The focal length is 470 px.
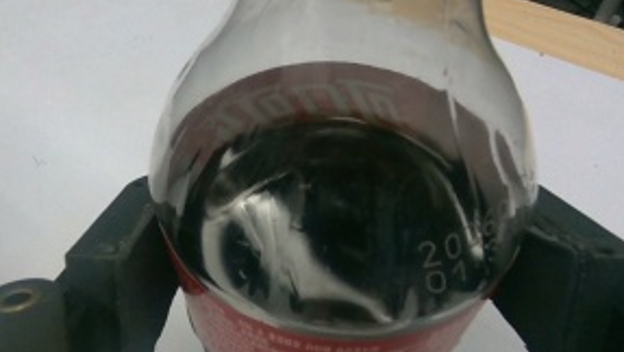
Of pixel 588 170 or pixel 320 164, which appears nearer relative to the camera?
pixel 320 164

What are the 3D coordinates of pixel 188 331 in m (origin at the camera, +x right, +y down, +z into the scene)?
(-0.043, 0.054, 0.160)

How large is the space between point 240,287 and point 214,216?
0.036 ft

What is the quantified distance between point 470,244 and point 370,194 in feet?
0.057

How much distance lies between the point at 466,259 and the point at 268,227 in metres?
0.029

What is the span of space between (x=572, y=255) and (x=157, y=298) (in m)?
0.068

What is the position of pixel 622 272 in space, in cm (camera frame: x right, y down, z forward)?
(4.6, 1.4, 7.2)

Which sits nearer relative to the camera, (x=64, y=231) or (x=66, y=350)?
(x=66, y=350)

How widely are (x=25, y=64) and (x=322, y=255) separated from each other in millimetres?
272

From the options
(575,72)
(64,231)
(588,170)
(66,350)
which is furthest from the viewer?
(575,72)

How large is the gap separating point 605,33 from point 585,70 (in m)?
0.058

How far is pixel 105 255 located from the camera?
6.9cm

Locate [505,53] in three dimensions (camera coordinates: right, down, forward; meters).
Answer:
(0.110, -0.070, 0.275)

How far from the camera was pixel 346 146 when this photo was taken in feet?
0.208

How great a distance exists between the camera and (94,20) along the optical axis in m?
0.297

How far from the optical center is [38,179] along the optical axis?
8.08 inches

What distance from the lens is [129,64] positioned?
0.266 m

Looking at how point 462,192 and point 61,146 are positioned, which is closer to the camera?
point 462,192

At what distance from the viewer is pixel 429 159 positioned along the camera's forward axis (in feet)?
0.213

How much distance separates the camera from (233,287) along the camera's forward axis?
0.225ft

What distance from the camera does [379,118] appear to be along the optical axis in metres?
0.063

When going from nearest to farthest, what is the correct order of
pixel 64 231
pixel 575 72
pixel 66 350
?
pixel 66 350 < pixel 64 231 < pixel 575 72

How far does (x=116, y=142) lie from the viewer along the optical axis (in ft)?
0.728
